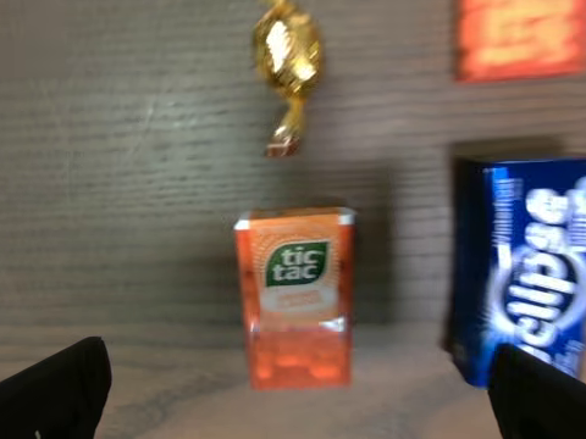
Prompt: After the wrist spins the camera half a turn around its viewing axis, where would the blue gum pack be relative to the gold wrapped candy near x=283, y=67: left or right?
Response: left

Prompt: If the robot exchanged the positions of the blue gum pack and the gold wrapped candy near x=283, y=67, would the blue gum pack appear on the left or right of the gold wrapped candy near x=283, y=67?
Response: left

Prompt: If this photo were turned upside down, which would then appear lower in it: the gold wrapped candy near x=283, y=67 or the blue gum pack?
Response: the gold wrapped candy

